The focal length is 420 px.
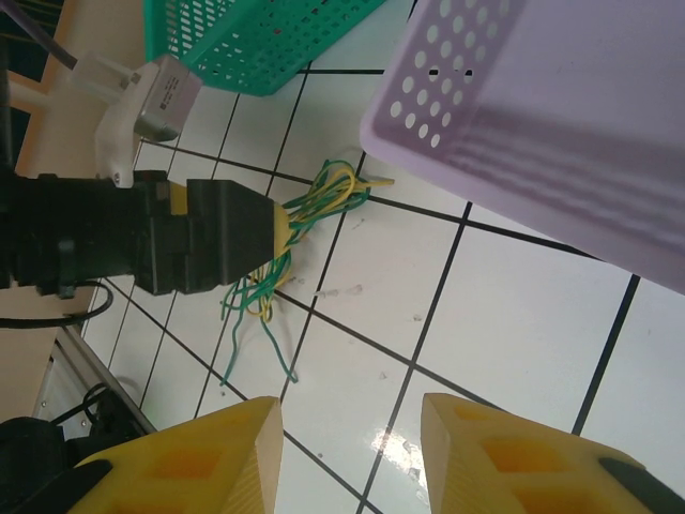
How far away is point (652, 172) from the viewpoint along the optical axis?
21.3 cm

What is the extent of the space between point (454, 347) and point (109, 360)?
475mm

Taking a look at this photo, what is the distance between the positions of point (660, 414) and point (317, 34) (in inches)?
13.82

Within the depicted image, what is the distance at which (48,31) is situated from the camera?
552 millimetres

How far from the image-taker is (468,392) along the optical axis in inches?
10.05

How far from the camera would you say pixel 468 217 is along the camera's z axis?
273mm

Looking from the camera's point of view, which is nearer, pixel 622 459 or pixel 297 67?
pixel 622 459

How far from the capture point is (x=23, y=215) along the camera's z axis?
0.639ft

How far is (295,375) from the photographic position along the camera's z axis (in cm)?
34.3

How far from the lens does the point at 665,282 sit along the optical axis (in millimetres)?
139

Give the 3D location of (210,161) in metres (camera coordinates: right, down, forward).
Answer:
(-0.148, -0.112, 0.472)

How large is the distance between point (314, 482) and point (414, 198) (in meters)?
0.223

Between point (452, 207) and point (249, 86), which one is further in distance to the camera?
point (249, 86)

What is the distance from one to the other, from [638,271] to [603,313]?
0.277ft

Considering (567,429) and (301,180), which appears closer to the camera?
(567,429)

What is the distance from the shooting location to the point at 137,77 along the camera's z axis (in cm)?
22.9

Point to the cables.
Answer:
[259, 311]

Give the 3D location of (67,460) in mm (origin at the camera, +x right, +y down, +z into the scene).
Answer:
(-260, 189, 397)
